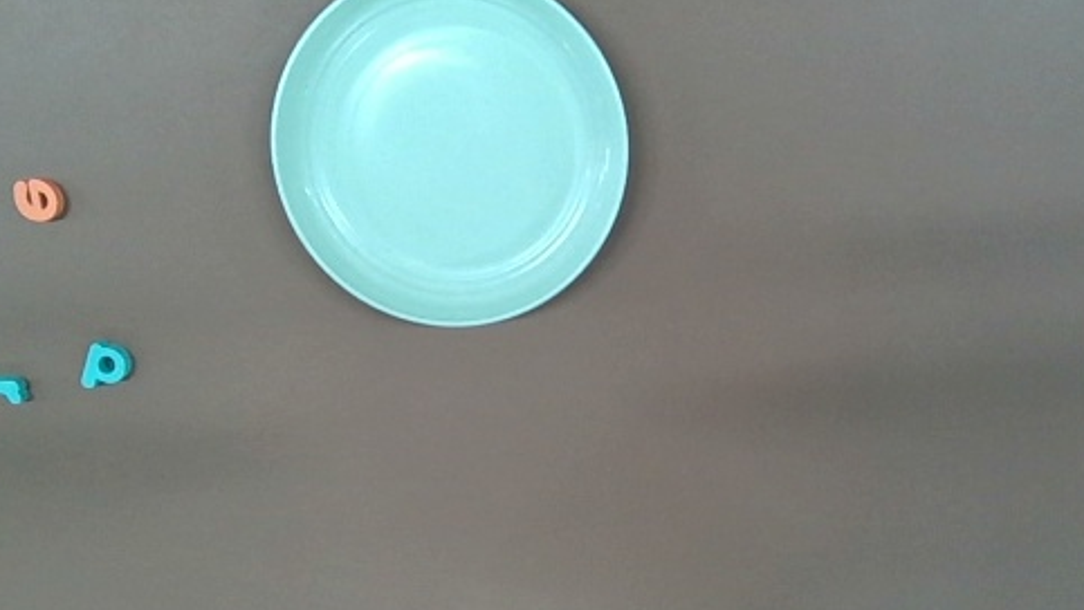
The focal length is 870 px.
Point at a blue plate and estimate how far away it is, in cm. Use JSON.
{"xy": [452, 133], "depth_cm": 49.9}
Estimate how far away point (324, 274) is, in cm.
52.9
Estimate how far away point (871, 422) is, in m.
0.55
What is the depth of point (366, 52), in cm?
48.2
